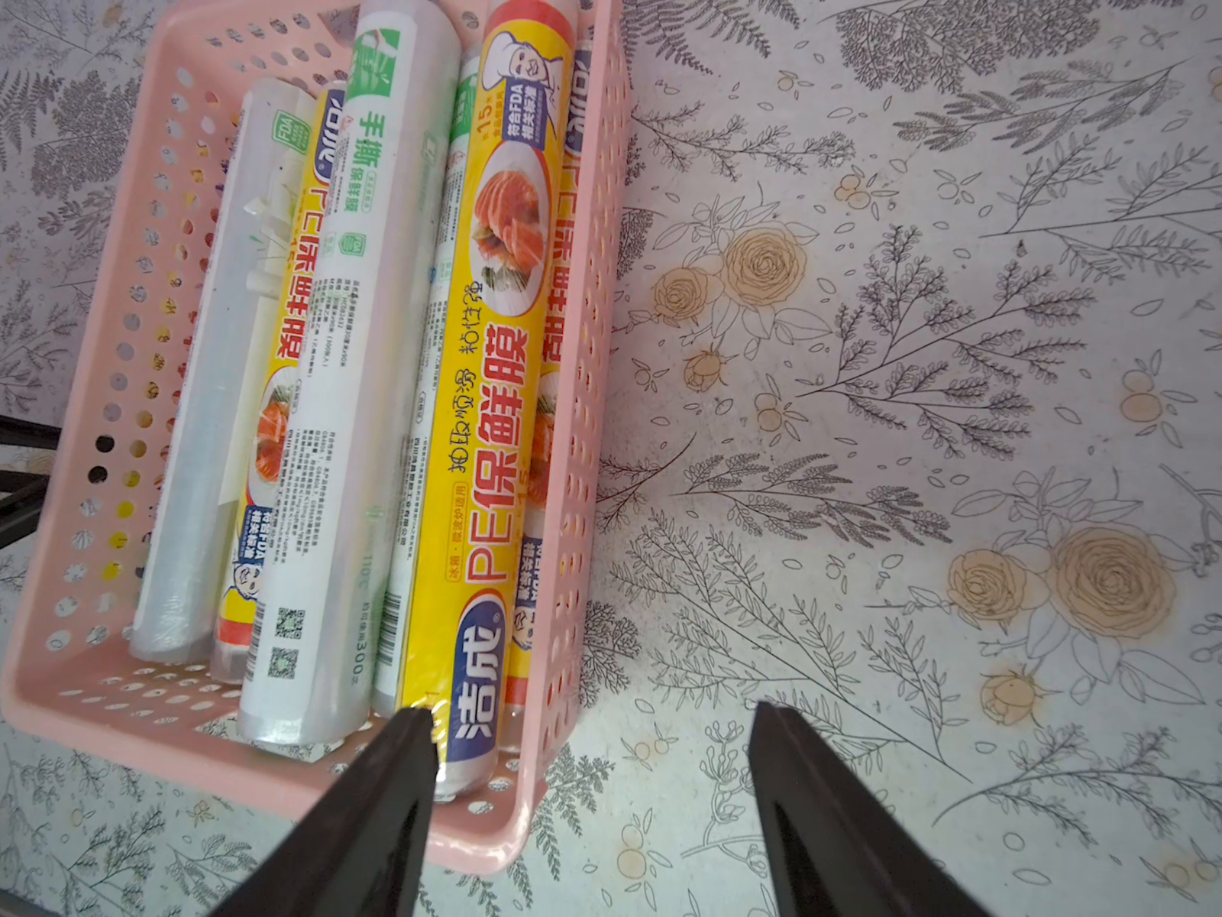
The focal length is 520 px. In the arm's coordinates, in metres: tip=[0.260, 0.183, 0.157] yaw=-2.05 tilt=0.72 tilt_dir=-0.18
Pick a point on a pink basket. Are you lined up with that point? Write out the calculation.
Pink basket: pixel (92, 698)
Where the gripper would land if it went straight down: (674, 646)
Offset right in the image ≈ -0.264 m
Offset up in the image ≈ -0.026 m
Image right, in the arm's axes = (cos(yaw), sin(yaw)) = (cos(-2.05), sin(-2.05)) = (-0.461, -0.887)
Image up, in the arm's axes = (-sin(yaw), cos(yaw)) = (0.887, -0.461)
Move = offset right * image right + offset up * image up = -0.264 * (-0.461, -0.887) + (-0.026) * (0.887, -0.461) = (0.099, 0.246) m
Goal = tip + move = (0.260, 0.183) + (0.099, 0.246) = (0.359, 0.429) m
Distance to move = sqrt(0.099^2 + 0.246^2) = 0.265 m
Lined up (within 0.02 m)? 0.265 >= 0.02, so no
